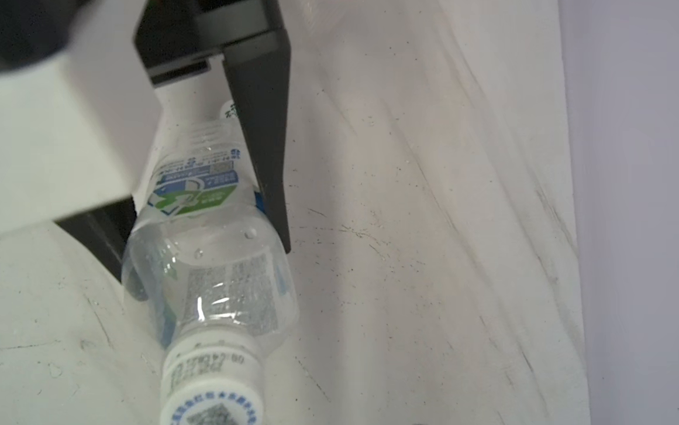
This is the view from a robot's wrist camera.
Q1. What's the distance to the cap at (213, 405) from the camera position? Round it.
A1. 11 centimeters

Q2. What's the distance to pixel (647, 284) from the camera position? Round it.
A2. 51 centimeters

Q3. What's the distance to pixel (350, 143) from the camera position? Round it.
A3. 39 centimeters

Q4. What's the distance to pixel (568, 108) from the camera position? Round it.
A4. 58 centimeters

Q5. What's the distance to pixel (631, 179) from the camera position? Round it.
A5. 53 centimeters

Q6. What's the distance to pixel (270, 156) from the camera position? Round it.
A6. 14 centimeters

